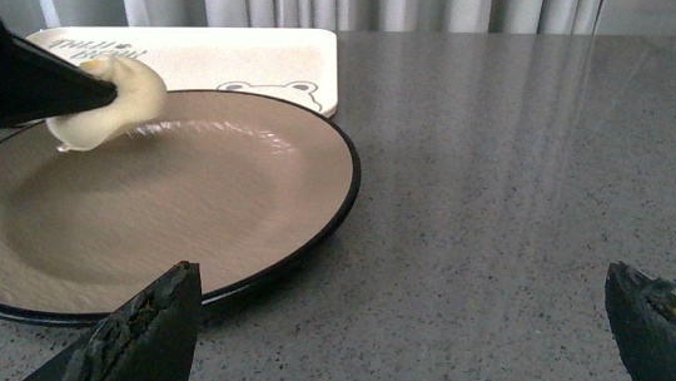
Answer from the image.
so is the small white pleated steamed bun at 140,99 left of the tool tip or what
Yes.

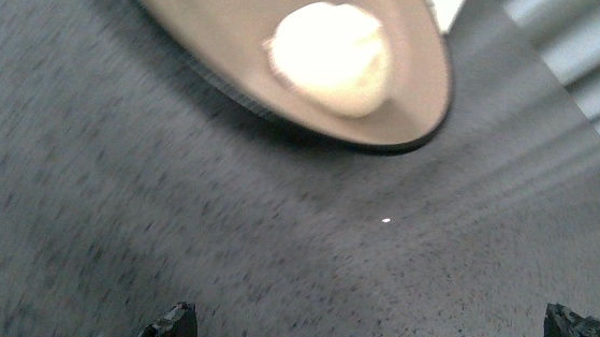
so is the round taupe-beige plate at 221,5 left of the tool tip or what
Yes.

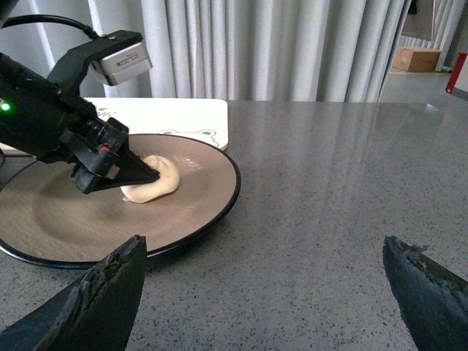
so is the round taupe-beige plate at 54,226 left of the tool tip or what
Yes.

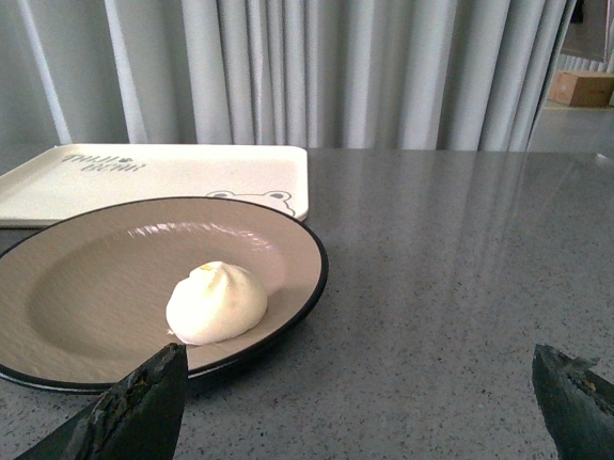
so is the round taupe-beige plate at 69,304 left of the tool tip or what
Yes.

